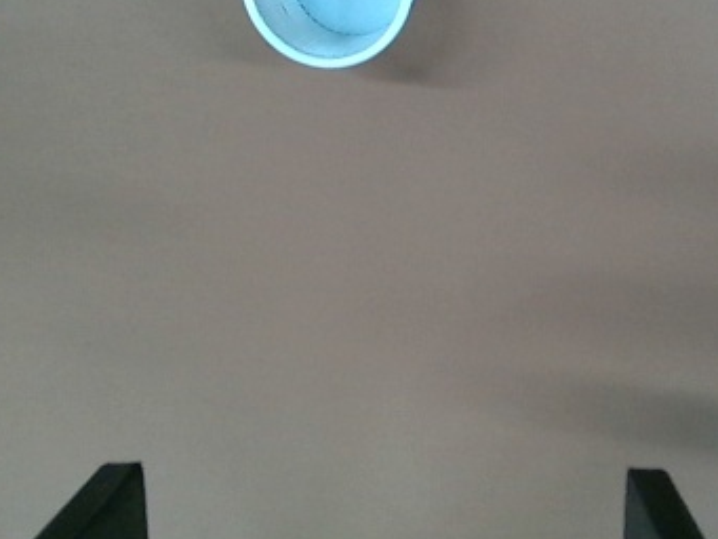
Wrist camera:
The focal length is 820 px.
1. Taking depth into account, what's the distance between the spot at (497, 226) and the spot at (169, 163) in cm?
23.0cm
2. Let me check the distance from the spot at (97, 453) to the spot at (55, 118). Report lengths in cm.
26.8cm
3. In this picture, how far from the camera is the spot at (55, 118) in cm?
57.1cm
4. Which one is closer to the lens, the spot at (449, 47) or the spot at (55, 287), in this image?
the spot at (449, 47)
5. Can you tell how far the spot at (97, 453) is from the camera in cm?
67.9cm
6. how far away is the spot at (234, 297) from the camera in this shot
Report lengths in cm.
60.7cm
